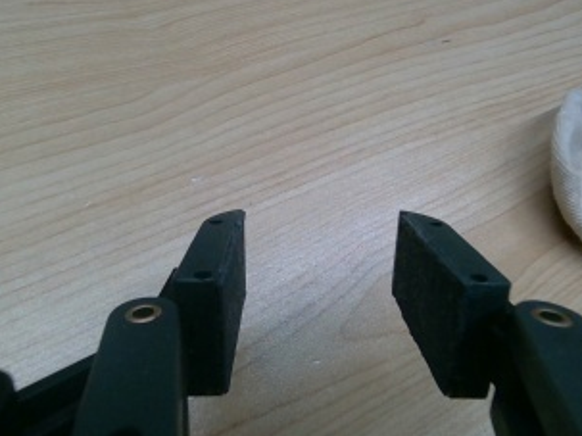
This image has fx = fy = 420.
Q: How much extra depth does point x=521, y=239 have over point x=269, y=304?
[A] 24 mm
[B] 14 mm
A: A
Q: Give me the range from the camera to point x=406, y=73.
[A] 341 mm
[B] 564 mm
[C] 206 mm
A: C
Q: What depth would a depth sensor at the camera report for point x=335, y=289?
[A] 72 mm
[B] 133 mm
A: B
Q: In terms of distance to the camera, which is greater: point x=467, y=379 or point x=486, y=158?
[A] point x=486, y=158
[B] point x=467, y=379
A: A
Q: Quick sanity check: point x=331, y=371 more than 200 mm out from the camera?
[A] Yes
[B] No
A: B
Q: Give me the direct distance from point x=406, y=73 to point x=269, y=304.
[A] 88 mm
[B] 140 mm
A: B
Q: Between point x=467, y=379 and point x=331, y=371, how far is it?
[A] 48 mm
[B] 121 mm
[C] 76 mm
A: A
